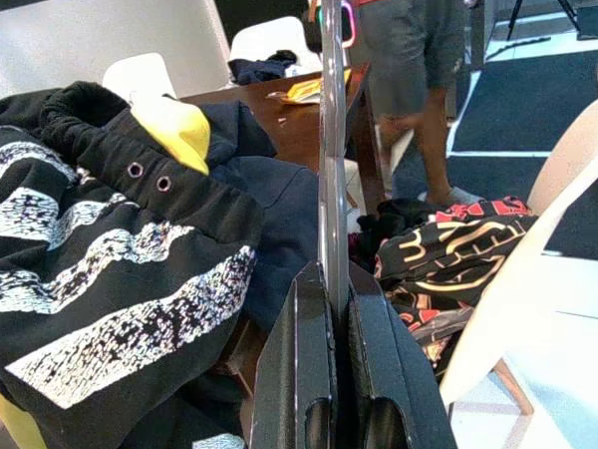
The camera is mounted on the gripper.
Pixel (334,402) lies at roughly 7 centimetres from the camera.
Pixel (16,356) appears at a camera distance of 22 centimetres.
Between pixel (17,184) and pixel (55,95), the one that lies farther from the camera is pixel (55,95).
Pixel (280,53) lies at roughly 128 centimetres from the camera.
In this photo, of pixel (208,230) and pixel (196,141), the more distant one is pixel (196,141).
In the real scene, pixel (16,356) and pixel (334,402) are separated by 22 centimetres, point to point.
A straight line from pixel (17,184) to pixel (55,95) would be 16 centimetres long.
